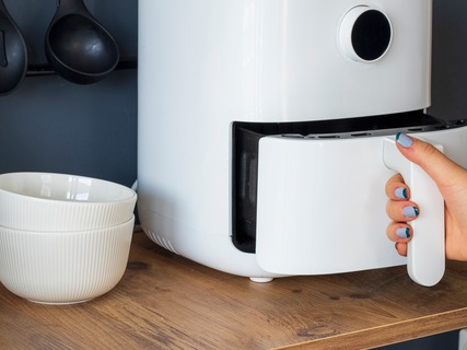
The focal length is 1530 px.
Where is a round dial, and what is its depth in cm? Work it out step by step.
Pixel: (365, 34)
Edge pixels: (363, 61), (368, 6)
Size in the image = √((368 - 363)² + (61 - 6)²) = 55 px
Actual size ≈ 4.9 cm
Depth = focal length · actual size / size in the image = 1530 · 4.9 / 55 = 136.3 cm
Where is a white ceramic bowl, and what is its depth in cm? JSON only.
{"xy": [59, 261], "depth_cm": 132.7}
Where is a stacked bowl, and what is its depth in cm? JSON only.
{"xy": [59, 234], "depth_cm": 131.9}
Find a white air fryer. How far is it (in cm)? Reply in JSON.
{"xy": [285, 109], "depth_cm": 134.8}
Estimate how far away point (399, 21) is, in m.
1.383
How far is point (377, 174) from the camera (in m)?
1.335
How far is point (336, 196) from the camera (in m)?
1.324
